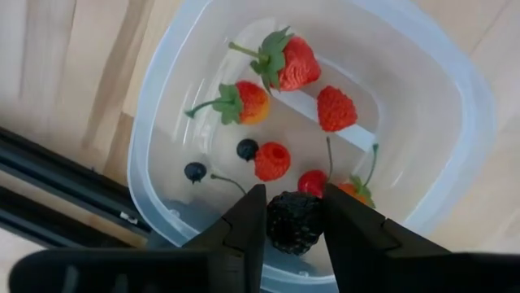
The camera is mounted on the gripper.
What about the dark blackberry at pixel (293, 221), within 1 cm of the jaw tips? -> No
